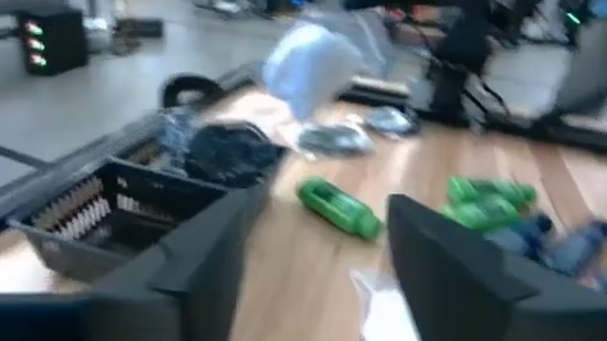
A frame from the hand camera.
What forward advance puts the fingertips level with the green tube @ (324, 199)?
approx. 0.298 m

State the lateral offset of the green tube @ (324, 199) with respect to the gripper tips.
right: 0.035 m

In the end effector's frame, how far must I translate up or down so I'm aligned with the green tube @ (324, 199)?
down: 0.149 m

